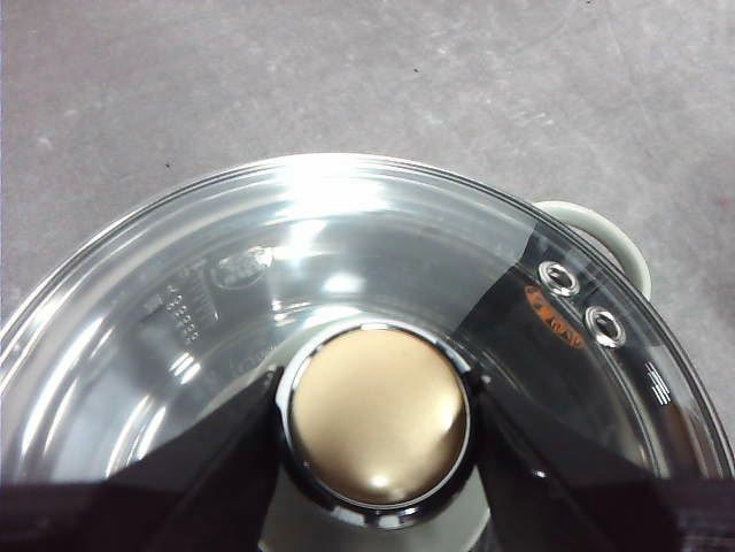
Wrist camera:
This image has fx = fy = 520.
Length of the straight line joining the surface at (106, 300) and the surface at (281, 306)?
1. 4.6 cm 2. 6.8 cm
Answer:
2
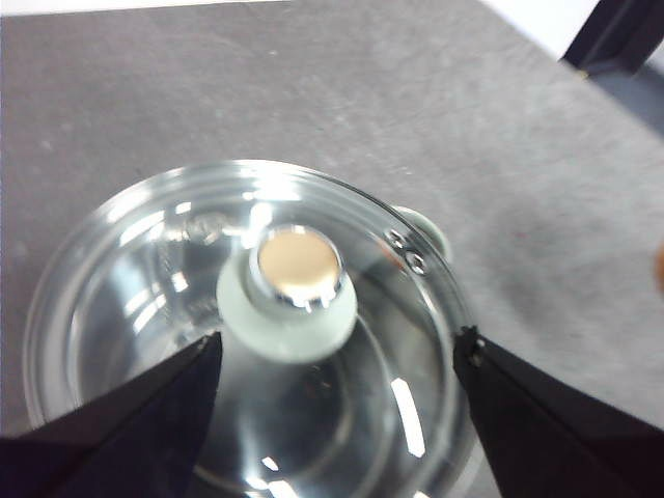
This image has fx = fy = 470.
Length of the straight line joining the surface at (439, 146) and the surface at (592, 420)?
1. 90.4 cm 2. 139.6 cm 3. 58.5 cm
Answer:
3
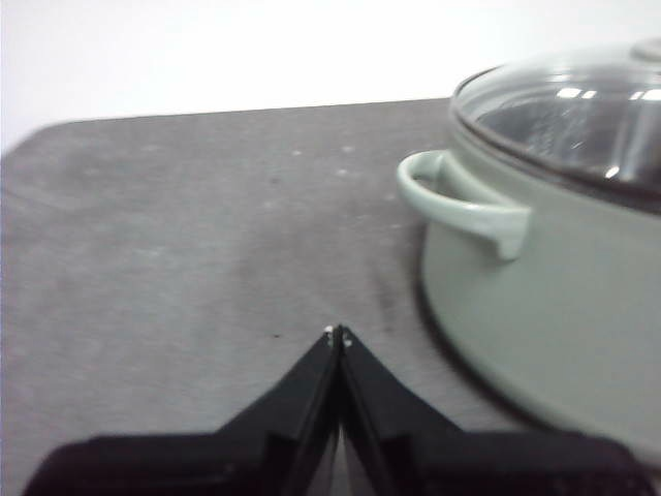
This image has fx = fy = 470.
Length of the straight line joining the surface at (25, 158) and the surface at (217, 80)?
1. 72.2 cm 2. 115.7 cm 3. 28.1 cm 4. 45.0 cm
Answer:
3
